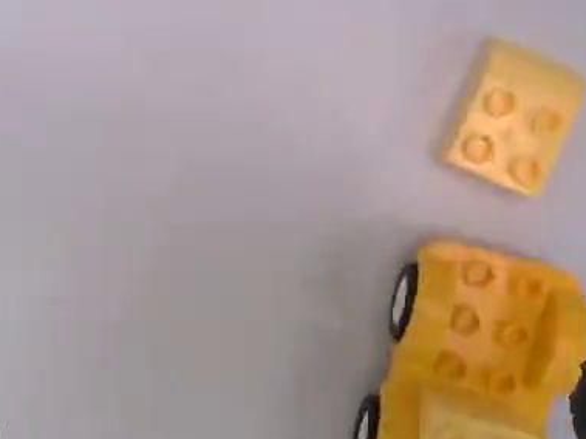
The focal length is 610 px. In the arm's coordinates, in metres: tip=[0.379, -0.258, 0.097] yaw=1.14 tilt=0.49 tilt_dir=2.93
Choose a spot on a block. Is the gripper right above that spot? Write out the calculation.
Block: at (518, 110)
Spot straight below the gripper: (324, 281)
Gap right in the image ~ 0.064 m
Gap up in the image ~ 0.058 m
Image right, in the arm's axes = (cos(yaw), sin(yaw)) = (cos(1.14), sin(1.14)) = (0.418, 0.909)
Image up, in the arm's axes = (-sin(yaw), cos(yaw)) = (-0.909, 0.418)
Move = gap right * image right + gap up * image up = 0.064 * (0.418, 0.909) + 0.058 * (-0.909, 0.418) = (-0.026, 0.082) m
Goal = tip + move = (0.379, -0.258) + (-0.026, 0.082) = (0.353, -0.176) m
Distance to move = sqrt((-0.026)**2 + 0.082**2) = 0.086 m
Lined up (within 0.02 m)? 0.086 >= 0.02, so no
